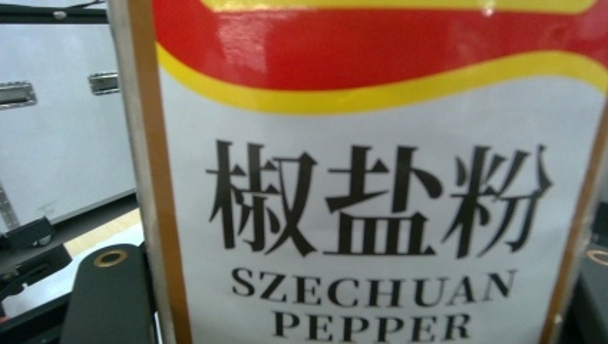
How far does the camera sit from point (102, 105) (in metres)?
1.625

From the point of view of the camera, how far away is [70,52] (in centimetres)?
147.2

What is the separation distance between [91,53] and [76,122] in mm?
350

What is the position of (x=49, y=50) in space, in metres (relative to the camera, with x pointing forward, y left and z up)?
(1.408, 1.156, 0.556)

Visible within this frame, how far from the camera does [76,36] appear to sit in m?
1.476

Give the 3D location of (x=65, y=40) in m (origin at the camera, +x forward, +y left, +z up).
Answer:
(1.444, 1.112, 0.617)

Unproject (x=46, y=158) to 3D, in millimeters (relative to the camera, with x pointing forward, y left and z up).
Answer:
(1488, 1236, 69)

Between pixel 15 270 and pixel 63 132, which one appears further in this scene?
pixel 63 132

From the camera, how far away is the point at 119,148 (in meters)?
1.736

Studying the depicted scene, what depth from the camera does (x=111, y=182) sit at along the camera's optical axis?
1736 mm

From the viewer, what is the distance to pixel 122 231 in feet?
1.654

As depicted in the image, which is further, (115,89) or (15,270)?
(115,89)

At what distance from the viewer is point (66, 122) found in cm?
152.1

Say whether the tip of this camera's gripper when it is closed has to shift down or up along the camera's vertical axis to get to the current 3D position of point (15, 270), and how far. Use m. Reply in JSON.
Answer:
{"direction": "down", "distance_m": 0.090}

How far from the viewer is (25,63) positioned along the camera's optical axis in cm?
135.4

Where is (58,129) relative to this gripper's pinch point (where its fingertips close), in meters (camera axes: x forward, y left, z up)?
(1.388, 1.199, 0.217)

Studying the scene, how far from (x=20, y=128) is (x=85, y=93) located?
31.0 cm

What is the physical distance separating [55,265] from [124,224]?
0.726 feet

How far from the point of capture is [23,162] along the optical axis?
4.674 ft

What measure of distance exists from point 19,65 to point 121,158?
598mm

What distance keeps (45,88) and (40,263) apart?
1.523m

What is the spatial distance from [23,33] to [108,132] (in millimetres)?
533

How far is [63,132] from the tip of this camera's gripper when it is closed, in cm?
185.3

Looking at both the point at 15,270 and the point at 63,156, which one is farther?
the point at 63,156
